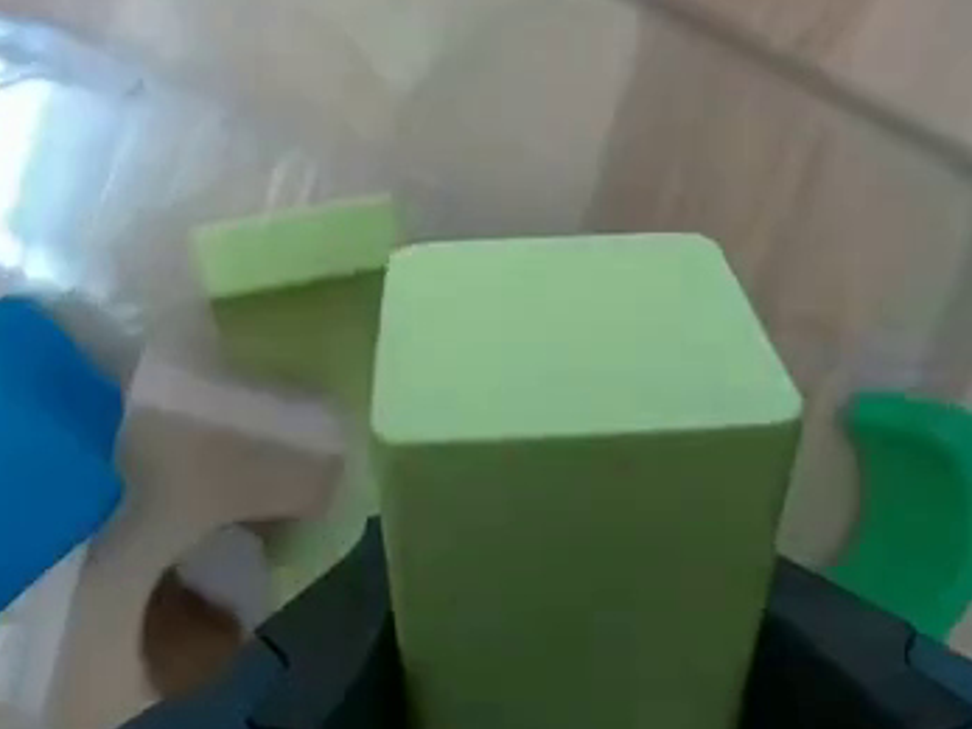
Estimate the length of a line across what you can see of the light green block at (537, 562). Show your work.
Physical span ~ 3.0 cm
Edge pixels: (391, 569), (775, 551)
Span in the image = sqrt((775 - 391)**2 + (569 - 551)**2) = 384 px
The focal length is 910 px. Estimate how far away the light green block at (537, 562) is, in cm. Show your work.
Depth = focal length * physical span / span in the image = 910 * 3.0 / 384 = 7.1 cm
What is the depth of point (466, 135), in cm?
16.6
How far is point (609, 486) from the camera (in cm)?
6.6
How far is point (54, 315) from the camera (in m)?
0.149
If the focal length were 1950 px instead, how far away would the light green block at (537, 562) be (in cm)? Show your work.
Depth = focal length * physical span / span in the image = 1950 * 3.0 / 384 = 15.2 cm
